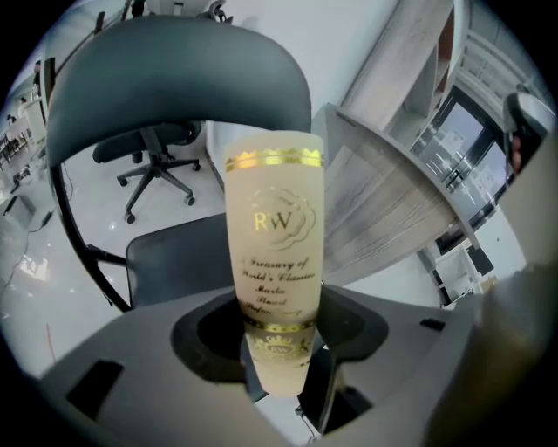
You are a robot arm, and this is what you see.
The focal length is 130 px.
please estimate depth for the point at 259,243 5.5 cm
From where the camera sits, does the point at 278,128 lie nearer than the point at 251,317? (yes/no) No
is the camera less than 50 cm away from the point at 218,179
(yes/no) No
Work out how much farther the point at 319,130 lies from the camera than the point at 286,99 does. 12.4 cm
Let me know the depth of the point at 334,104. 23.3 cm
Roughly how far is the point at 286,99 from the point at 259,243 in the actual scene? 24.1 cm
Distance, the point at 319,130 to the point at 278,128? 14.0 cm
